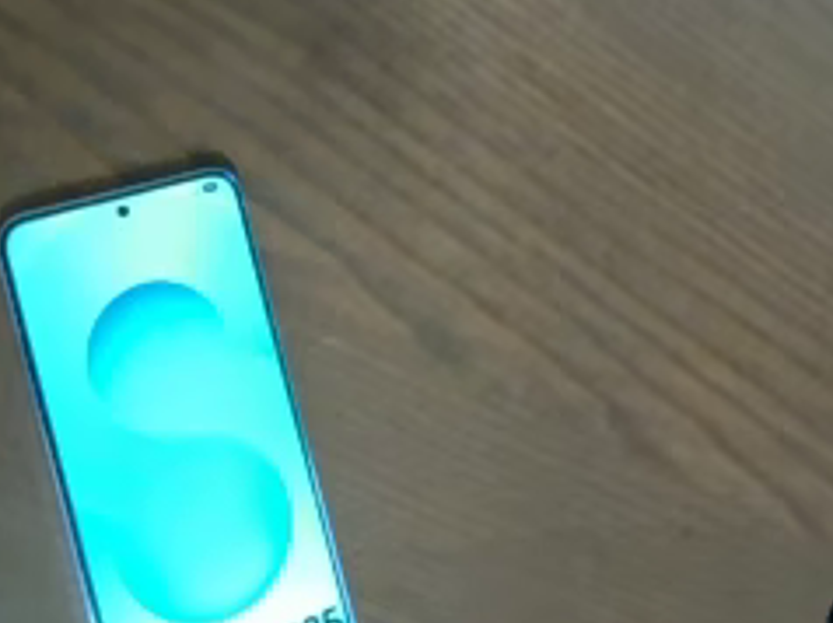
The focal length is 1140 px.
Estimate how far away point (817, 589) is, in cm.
41.9
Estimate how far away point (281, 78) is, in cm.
34.8
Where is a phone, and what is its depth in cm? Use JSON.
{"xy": [222, 621], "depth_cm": 30.9}
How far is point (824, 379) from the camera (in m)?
0.435
